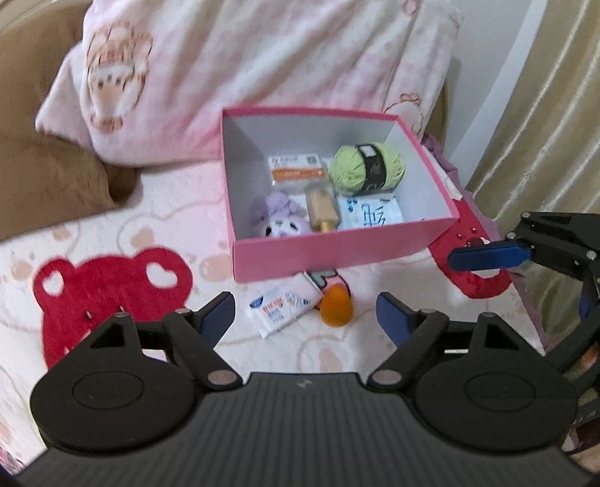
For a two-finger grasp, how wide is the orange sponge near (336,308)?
Approx. 1.5 in
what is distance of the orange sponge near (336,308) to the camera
Approx. 12.8 in
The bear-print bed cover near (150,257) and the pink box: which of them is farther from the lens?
The pink box
